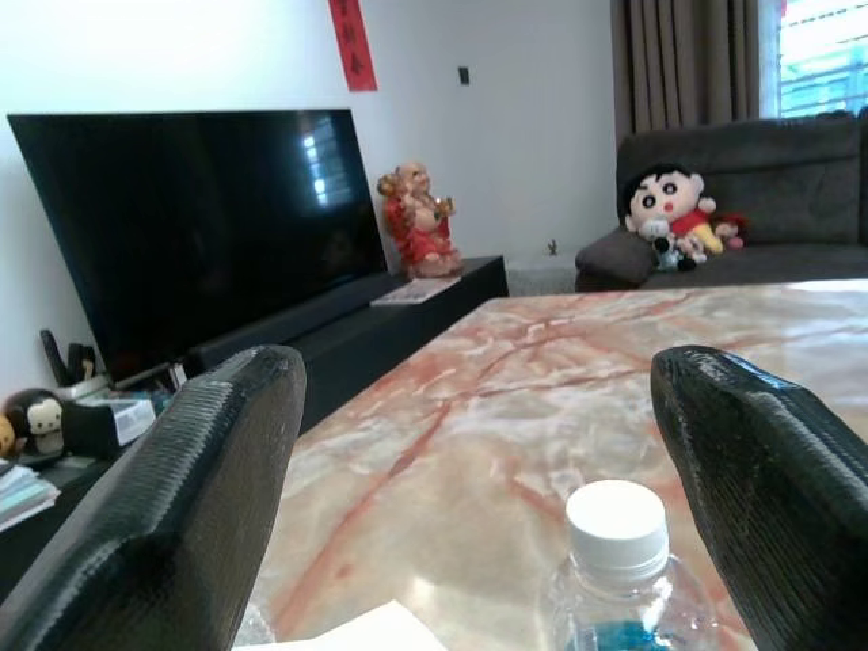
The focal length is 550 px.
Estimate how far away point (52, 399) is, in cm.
118.8
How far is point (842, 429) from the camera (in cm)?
6.6
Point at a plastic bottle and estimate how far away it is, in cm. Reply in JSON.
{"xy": [619, 596], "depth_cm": 16.3}
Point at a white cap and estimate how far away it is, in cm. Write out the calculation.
Position in the image: (619, 536)
Edge pixels: (610, 481), (627, 584)
Apparent span = √((627 − 610)² + (584 − 481)²) = 104 px
True span ≈ 3.1 cm
Depth = focal length × true span ÷ apparent span = 550 × 3.1 ÷ 104 = 16.4 cm
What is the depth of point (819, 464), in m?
0.061
